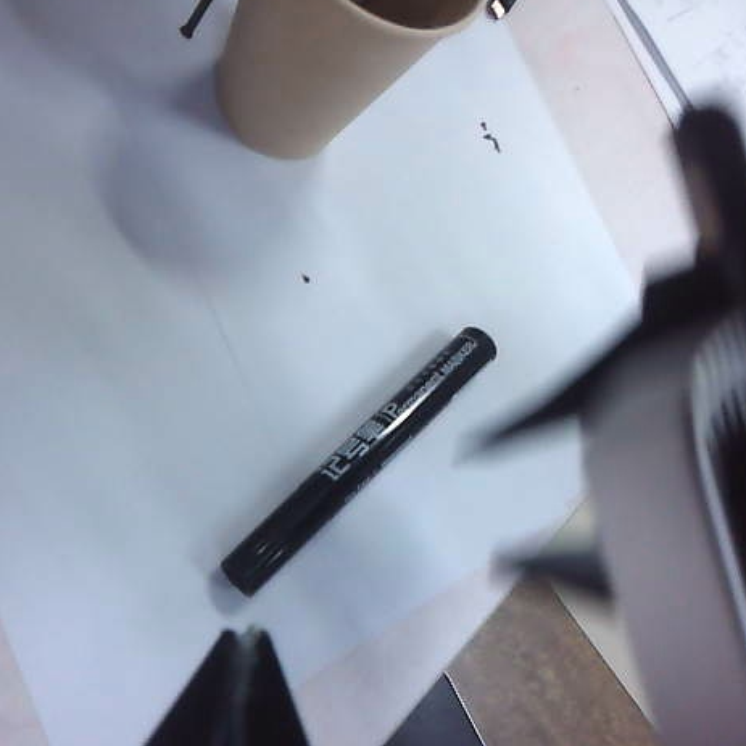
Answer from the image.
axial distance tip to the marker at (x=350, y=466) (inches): 5.6
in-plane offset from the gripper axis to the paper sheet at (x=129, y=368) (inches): left by 2.2, down by 1.7
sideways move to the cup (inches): right by 0.2
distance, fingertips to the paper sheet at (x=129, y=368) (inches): 6.6
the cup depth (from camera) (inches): 9.0
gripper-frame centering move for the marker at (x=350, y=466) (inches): right by 0.7, down by 3.1
